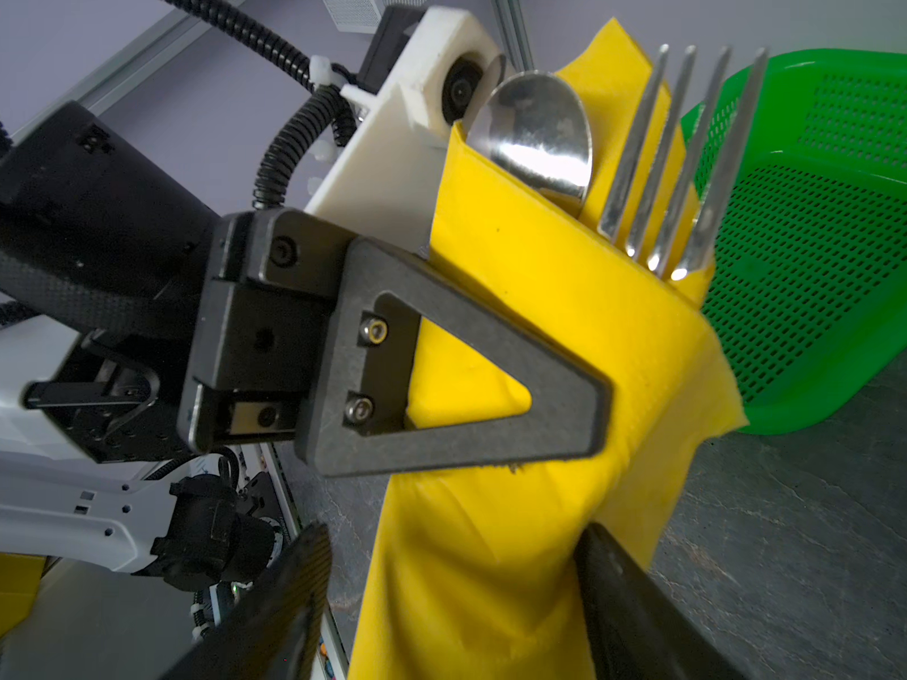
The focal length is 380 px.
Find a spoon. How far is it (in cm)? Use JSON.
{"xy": [530, 133], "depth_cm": 9.4}
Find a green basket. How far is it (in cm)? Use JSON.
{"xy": [855, 237], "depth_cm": 37.1}
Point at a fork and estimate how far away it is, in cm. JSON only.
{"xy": [715, 194], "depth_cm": 7.3}
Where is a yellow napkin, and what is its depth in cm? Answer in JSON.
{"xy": [470, 600], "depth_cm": 8.9}
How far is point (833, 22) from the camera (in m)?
0.377
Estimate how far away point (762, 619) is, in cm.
26.9
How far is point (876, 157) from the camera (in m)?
0.388
